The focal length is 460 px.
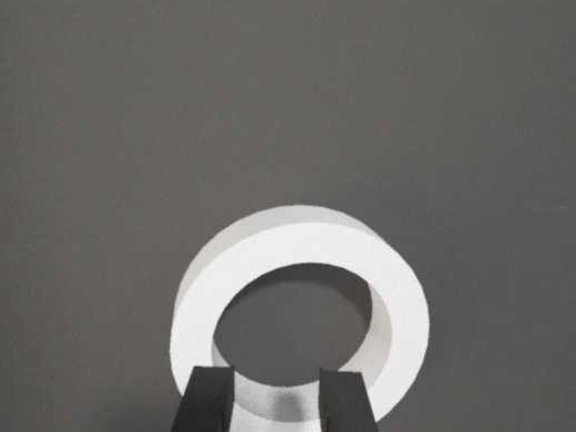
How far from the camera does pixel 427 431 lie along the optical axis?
0.805 ft

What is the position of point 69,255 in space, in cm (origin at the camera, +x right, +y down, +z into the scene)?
(-9.0, 1.6, 18.5)

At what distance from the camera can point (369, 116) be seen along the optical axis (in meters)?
0.190

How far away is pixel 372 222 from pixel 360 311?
0.044m

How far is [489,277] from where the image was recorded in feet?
0.732

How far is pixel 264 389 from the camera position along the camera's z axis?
21.7 cm

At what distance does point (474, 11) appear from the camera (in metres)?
0.185

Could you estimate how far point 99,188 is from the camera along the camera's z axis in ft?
0.590

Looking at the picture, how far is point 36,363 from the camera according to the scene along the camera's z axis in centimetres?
19.7

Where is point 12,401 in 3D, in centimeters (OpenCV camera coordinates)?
(-12.4, 8.3, 20.0)

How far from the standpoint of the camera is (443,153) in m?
0.200

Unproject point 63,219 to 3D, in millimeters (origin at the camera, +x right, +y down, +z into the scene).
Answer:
(-90, 2, 181)

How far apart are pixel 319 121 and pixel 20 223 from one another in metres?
0.126

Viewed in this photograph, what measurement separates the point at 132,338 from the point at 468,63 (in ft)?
0.602

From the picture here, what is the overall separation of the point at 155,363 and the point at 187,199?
0.260 ft

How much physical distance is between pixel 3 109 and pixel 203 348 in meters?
0.117

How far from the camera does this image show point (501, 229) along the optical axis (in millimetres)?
216

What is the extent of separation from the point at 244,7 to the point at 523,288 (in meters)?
0.181
